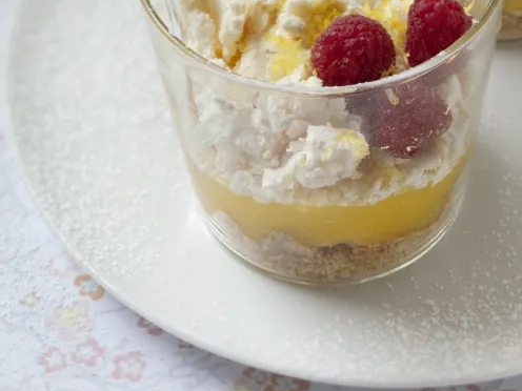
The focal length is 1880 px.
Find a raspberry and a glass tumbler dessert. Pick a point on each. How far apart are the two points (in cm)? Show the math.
Raspberry: pixel (352, 52), depth ≈ 38.7 cm
Glass tumbler dessert: pixel (322, 42), depth ≈ 39.1 cm
Offset in the image plane ≈ 0.6 cm
Depth offset = 39.1 - 38.7 = 0.4 cm
Total distance = √(offset in the image plane² + depth offset²) = √(0.6² + 0.4²) = 0.7 cm
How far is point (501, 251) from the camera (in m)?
0.415
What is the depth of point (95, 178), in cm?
43.1
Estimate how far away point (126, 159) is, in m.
0.436
